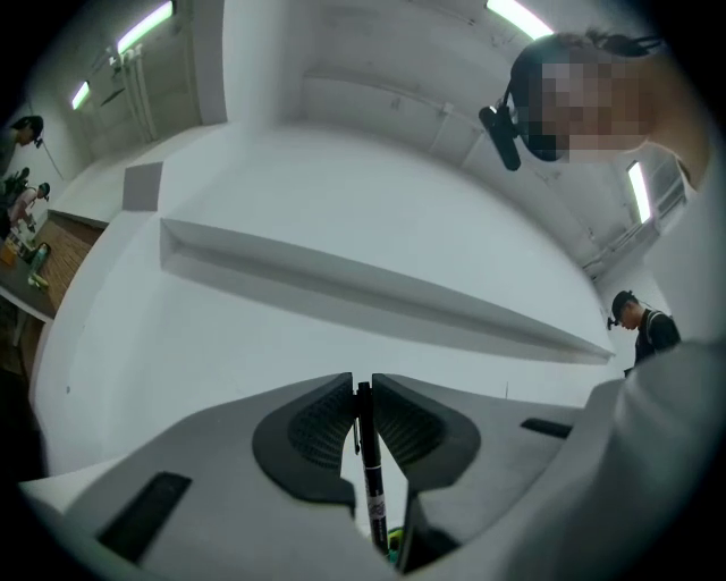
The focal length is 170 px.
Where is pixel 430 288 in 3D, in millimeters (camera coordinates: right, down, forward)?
(240, -5, 583)

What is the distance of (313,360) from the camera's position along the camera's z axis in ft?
1.646

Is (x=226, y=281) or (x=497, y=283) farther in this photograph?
(x=497, y=283)

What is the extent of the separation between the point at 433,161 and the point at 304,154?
119.1 centimetres

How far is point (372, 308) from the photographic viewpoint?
25.11 inches

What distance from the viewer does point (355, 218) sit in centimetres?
61.6

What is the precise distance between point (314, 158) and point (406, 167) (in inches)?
24.71

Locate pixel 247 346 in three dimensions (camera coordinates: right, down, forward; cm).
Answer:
(-36.1, 17.9, 46.9)

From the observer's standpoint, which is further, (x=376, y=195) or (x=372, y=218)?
(x=376, y=195)

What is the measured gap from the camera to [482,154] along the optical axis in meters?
1.266

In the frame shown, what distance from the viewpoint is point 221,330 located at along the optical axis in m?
0.467

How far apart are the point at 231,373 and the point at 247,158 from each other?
105.8 cm

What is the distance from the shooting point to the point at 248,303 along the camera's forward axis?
0.534 metres

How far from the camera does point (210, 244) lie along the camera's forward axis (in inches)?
21.26

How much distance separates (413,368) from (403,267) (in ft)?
1.161

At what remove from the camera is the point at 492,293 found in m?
0.618
